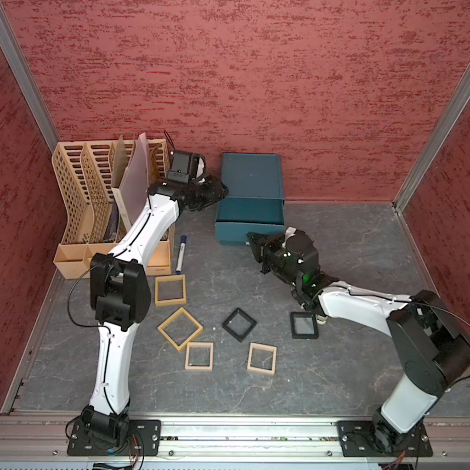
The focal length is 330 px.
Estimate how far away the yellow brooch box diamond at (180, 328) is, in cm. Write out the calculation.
Real size ≈ 9.8 cm
Opposite edges: (167, 315), (192, 340)
Size in the image = √((192 − 167)² + (340 − 315)²) = 35 px
Distance from the camera = focal length × real size / size in the image = 330 × 9.8 / 35 = 92.4 cm
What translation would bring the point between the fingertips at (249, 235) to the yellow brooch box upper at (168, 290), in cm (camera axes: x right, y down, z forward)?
-23.5, 16.9, 11.8
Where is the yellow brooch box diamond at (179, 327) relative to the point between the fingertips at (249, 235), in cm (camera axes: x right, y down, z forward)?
-19.1, 26.0, 4.2
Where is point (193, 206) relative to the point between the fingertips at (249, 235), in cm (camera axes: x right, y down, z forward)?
-14.9, -7.7, 0.7
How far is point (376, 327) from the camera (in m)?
0.563
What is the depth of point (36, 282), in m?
0.992
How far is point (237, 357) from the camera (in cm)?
87.7
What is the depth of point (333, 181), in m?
1.202
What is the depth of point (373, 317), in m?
0.558
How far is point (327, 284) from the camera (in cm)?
68.6
